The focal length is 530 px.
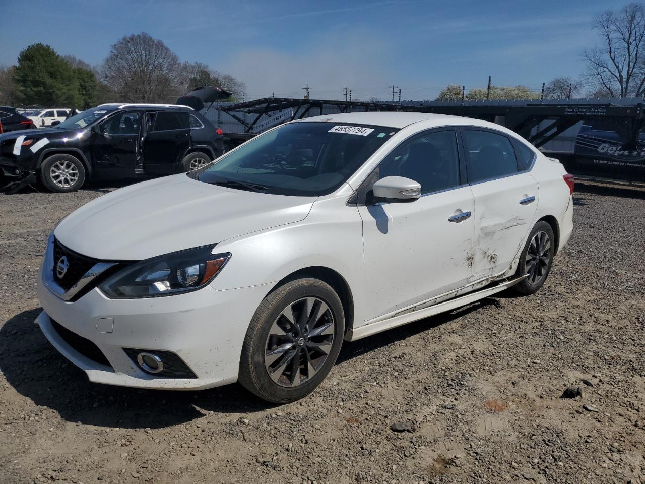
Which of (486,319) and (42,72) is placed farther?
(42,72)

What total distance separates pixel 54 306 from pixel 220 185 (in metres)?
1.31

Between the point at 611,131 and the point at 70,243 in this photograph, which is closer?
the point at 70,243

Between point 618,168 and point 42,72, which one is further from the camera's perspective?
point 42,72

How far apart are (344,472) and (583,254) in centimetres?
543

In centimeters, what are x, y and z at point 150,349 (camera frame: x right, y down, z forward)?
(-86, 54, 267)

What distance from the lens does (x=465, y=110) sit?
13.0 metres

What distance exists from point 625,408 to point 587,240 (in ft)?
16.2

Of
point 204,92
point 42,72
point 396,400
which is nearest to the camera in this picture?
point 396,400

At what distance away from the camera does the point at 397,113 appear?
4363 mm

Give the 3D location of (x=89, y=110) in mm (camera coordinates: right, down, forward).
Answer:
(-4751, -2682, 10828)

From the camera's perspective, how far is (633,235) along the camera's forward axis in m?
8.11

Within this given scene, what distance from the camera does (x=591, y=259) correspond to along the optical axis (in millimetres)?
6570

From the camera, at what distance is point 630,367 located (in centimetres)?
381

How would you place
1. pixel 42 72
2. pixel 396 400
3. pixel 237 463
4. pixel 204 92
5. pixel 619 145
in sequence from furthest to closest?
pixel 42 72, pixel 204 92, pixel 619 145, pixel 396 400, pixel 237 463

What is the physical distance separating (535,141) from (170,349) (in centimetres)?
1225

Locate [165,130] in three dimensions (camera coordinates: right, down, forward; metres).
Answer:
(-3.27, -2.31, 11.02)

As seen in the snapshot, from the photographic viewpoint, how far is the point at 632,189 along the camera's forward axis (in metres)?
13.8

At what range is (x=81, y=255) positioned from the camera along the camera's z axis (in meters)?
2.87

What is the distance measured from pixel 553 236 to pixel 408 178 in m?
2.19

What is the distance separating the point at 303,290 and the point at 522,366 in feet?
6.06

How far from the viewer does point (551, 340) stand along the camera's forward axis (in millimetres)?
4246

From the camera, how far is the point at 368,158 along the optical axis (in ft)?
11.6
